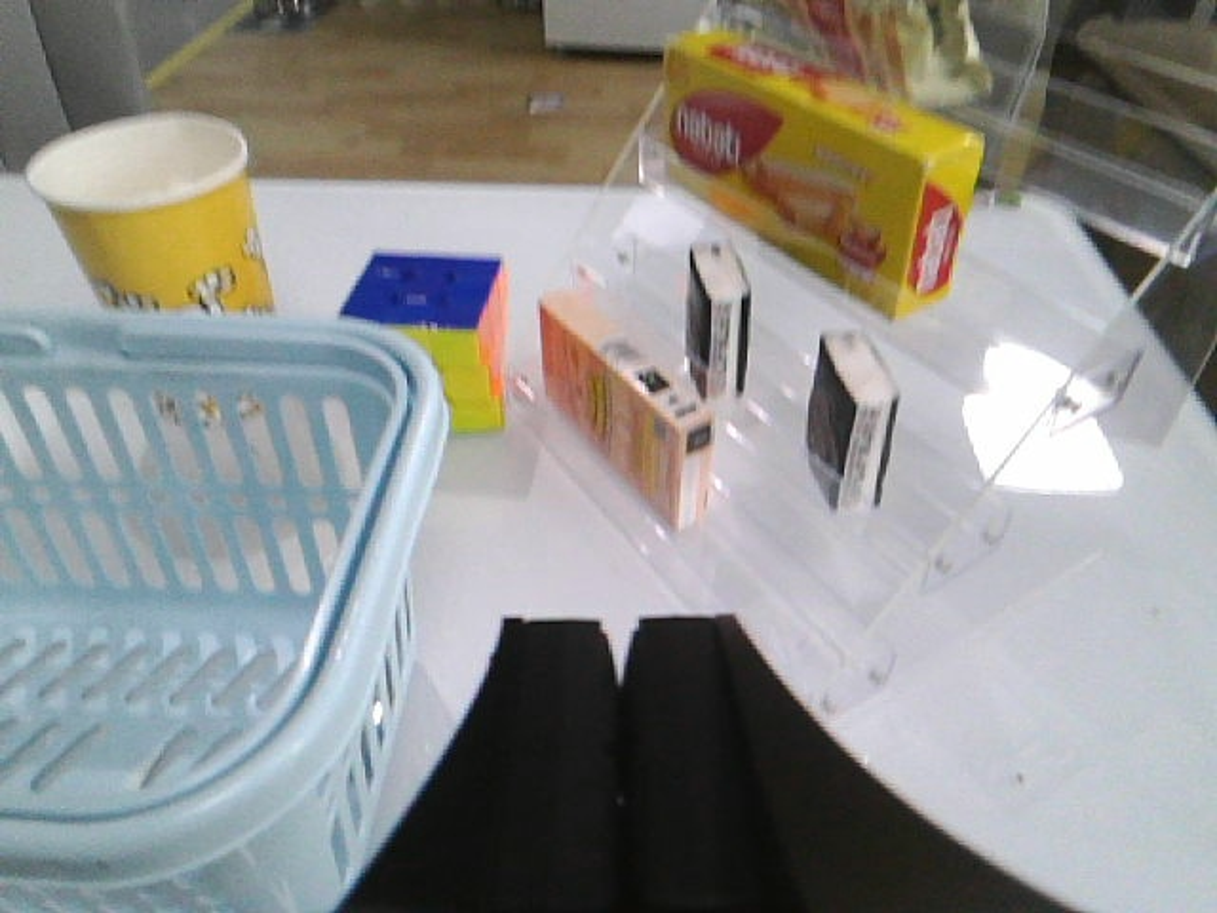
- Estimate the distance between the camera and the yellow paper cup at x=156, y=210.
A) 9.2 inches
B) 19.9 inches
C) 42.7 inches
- B
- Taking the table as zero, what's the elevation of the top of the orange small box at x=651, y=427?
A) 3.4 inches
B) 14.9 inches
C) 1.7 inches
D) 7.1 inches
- A
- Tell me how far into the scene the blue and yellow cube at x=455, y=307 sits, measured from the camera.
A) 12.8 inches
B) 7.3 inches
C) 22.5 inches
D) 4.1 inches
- C
